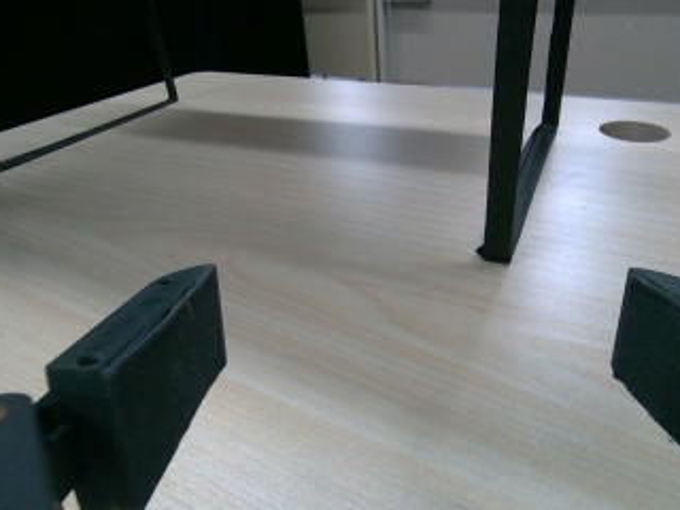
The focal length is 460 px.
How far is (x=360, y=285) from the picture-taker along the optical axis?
257mm

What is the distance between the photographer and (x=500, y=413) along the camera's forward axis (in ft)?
0.60

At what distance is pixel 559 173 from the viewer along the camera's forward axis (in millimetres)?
358

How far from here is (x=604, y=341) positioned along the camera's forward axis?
0.21 meters

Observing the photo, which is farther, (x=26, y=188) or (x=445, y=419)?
(x=26, y=188)

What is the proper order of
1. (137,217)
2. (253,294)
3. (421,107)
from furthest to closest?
(421,107) → (137,217) → (253,294)

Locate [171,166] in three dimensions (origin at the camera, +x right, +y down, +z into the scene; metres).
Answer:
(-0.152, -0.080, 0.430)

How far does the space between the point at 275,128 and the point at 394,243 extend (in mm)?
265

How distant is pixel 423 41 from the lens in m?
1.46

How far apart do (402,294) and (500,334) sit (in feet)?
0.18

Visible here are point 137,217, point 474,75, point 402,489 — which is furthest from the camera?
point 474,75

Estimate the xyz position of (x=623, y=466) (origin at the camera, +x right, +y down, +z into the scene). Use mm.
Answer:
(103, 77, 160)

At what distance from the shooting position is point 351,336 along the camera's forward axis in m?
0.23

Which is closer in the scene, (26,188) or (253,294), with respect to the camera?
(253,294)

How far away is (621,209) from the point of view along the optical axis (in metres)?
0.30

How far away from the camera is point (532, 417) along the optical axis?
0.584 feet

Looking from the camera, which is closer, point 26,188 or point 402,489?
point 402,489

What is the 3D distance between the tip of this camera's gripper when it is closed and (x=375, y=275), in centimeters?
15.2

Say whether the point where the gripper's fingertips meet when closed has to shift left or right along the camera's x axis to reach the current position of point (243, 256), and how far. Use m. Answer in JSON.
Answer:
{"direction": "left", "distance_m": 0.077}

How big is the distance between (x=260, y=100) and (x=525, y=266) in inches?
17.31

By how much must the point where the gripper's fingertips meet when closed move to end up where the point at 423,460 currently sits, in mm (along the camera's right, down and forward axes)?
(14, 70, 59)

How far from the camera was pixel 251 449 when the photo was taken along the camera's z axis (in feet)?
0.60

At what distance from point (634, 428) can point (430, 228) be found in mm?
165

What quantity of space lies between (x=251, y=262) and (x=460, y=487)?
0.18m

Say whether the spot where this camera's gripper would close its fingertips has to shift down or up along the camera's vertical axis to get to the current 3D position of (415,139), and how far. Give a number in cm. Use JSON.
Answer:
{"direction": "up", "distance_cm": 11.8}

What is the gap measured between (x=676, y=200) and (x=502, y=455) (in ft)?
0.82

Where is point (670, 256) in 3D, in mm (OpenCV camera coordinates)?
(194, 1, 256)
